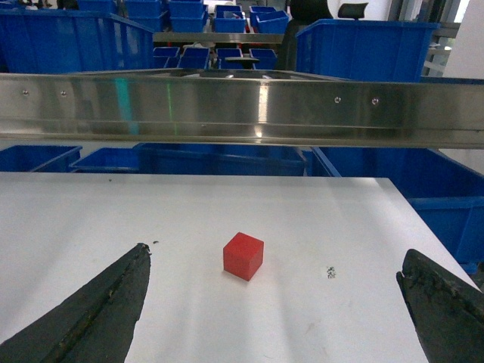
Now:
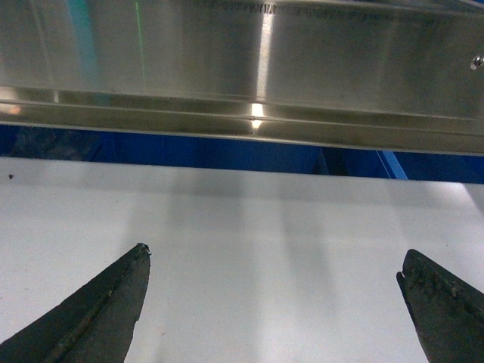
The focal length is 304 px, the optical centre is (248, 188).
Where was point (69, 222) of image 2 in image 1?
[145, 197]
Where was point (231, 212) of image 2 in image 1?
[236, 193]
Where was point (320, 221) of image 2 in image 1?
[287, 197]
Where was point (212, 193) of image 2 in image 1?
[225, 186]
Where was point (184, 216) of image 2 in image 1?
[209, 194]
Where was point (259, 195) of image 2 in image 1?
[252, 187]
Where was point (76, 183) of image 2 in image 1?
[147, 182]
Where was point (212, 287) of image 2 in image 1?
[225, 220]
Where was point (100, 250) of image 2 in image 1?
[163, 207]
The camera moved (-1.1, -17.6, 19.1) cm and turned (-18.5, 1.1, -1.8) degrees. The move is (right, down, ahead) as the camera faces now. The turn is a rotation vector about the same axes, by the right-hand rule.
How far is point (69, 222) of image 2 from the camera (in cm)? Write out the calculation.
In image 1: (145, 197)
Lens distortion: small
Corrected for the turn = (145, 197) rotated by (18.5, -1.1, 1.8) degrees = (135, 92)
Parallax in y = 92 - 222 = -130 px
Pixels from centre = 92 - 188 = -96 px
Depth = (focal length * move down - pixels from centre * move ahead) / parallax = (304 * (-17.6) - (-96) * 19.1) / (-130) = (-5350.4 - (-1833.6)) / (-130) = -3516.8 / (-130) = 27.1 cm
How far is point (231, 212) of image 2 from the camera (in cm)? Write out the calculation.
In image 1: (236, 193)
Lens distortion: small
Corrected for the turn = (236, 193) rotated by (18.5, -1.1, 1.8) degrees = (231, 91)
Parallax in y = 91 - 212 = -121 px
Pixels from centre = 91 - 188 = -97 px
Depth = (focal length * move down - pixels from centre * move ahead) / parallax = (304 * (-17.6) - (-97) * 19.1) / (-121) = (-5350.4 - (-1852.7)) / (-121) = -3497.7 / (-121) = 28.9 cm
